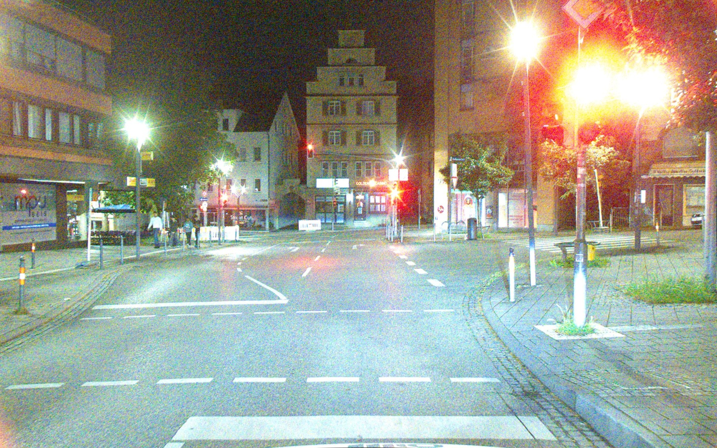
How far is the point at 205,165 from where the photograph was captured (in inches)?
1363

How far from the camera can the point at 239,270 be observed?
18682mm

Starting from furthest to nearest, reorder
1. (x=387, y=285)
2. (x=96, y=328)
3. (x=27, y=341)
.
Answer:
(x=387, y=285), (x=96, y=328), (x=27, y=341)

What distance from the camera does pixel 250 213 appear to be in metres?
68.2

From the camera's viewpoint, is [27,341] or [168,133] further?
[168,133]

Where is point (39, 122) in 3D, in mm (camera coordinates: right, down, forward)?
(-14088, -4045, 26113)

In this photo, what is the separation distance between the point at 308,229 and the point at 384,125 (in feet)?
42.6

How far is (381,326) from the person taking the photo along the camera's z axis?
8.56 metres

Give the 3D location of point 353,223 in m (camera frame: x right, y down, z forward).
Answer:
(-1.13, 0.29, 63.47)

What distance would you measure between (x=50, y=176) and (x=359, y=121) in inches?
1676

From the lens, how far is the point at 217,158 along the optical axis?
37.7 meters

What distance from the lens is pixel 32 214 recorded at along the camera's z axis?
25320 millimetres

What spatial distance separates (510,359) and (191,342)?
391cm

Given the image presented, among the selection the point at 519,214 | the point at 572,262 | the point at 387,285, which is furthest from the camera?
the point at 519,214

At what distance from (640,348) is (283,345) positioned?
13.5 ft

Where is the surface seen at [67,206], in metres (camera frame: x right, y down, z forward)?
(-13.55, -0.59, 27.54)

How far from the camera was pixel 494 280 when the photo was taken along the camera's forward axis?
45.3ft

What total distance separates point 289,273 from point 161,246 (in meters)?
17.2

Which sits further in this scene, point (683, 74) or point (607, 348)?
point (607, 348)

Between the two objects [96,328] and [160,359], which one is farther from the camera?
[96,328]

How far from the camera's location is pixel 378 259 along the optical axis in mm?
22476

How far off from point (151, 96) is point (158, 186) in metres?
4.86

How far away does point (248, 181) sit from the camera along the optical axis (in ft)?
205
